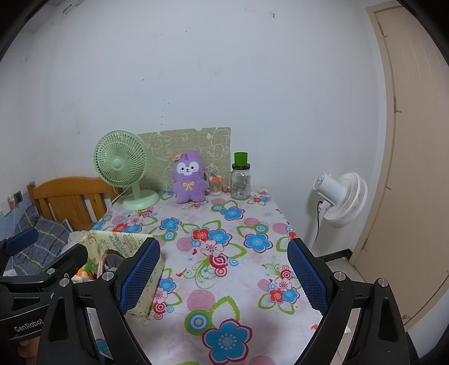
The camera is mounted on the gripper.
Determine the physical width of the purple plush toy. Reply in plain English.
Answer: Around 12.7 centimetres across.
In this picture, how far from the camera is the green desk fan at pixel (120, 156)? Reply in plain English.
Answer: Estimated at 51.4 centimetres.
